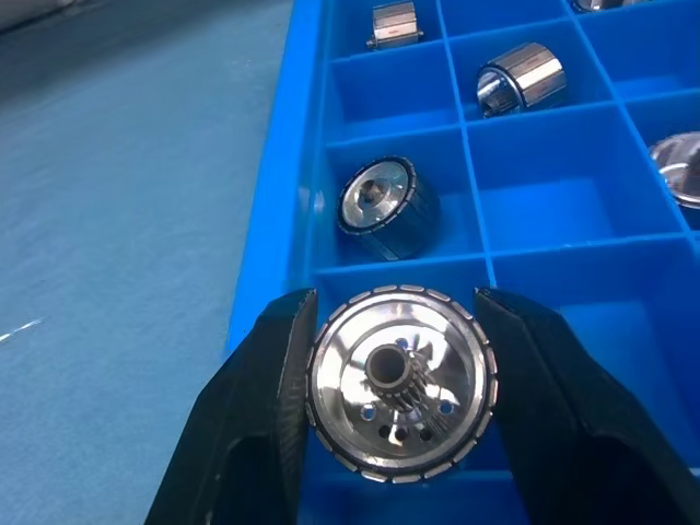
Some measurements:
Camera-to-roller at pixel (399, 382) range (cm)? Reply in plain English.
I'd estimate 8.3cm.
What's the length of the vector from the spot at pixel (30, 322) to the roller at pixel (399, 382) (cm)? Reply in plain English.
That's roughly 20.5cm.
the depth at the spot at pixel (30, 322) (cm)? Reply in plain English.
The depth is 20.5cm.
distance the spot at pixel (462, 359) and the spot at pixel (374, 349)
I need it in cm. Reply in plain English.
It's about 1.8cm.
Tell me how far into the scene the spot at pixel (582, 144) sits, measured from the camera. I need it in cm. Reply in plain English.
15.2cm.
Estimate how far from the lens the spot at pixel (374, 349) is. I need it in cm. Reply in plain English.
That's 8.8cm.
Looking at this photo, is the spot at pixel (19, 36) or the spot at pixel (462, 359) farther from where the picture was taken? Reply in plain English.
The spot at pixel (19, 36).
